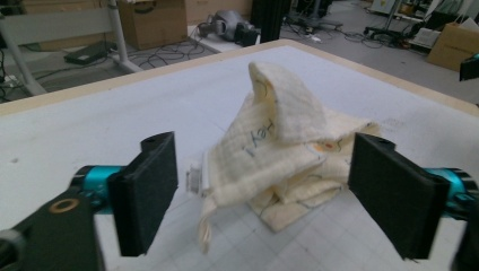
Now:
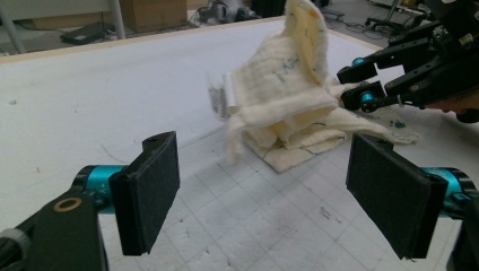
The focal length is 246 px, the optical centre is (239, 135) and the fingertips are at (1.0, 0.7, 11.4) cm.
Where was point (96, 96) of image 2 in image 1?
[94, 150]
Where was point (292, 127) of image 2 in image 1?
[283, 186]
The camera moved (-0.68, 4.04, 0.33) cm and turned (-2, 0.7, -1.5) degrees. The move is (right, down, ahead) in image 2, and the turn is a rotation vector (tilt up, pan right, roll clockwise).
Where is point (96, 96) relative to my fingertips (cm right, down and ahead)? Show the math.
Match in image 1: (94, 150)
Lens distortion: small
Corrected for the turn = (94, 150) rotated by (2, -0.7, 1.5) degrees = (90, 138)
Disparity in y = 138 - 96 = 42 px
Pixels from centre = 138 - 135 = 3 px
Depth = (focal length * move down - pixels from centre * move ahead) / disparity = (246 * 4.04 - 3 * 0.33) / 42 = (993.84 - 0.99) / 42 = 992.85 / 42 = 23.6 cm
Right of the camera ≈ -13.9 cm
Down from the camera ≈ -3.8 cm
Offset = (right, down, depth) - fingertips = (-13.9, -3.8, 23.6) - (1.0, 0.7, 11.4) = (-14.9, -4.5, 12.2) cm
Would closing now pinch that exact spot? no
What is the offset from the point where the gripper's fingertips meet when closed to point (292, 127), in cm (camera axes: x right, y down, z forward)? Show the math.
Match in image 1: (283, 186)
Lens distortion: small
Corrected for the turn = (283, 186) rotated by (2, -0.7, 1.5) degrees = (278, 178)
Disparity in y = 178 - 127 = 51 px
Pixels from centre = 178 - 135 = 43 px
Depth = (focal length * move down - pixels from centre * move ahead) / disparity = (246 * 4.04 - 43 * 0.33) / 51 = (993.84 - 14.19) / 51 = 979.65 / 51 = 19.2 cm
Right of the camera = (x - centre x) * depth / focal length = (292 - 239) * 19.2 / 246 = 4.1 cm
Down from the camera = (y - centre y) * depth / focal length = (127 - 135) * 19.2 / 246 = -0.6 cm
Offset = (right, down, depth) - fingertips = (4.1, -0.6, 19.2) - (1.0, 0.7, 11.4) = (3.1, -1.3, 7.8) cm
Would closing now pinch that exact spot? no
